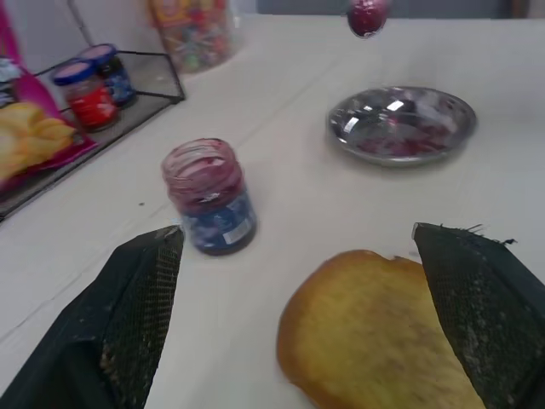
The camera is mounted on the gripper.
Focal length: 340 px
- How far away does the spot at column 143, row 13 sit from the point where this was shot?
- Approximately 53.6 cm
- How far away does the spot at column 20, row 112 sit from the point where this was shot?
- Approximately 36.6 cm
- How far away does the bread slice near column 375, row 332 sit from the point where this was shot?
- Approximately 18.7 cm
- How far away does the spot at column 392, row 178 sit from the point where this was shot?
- Approximately 30.8 cm
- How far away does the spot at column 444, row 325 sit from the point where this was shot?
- Approximately 8.6 cm
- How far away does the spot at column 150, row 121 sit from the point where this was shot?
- Approximately 49.0 cm
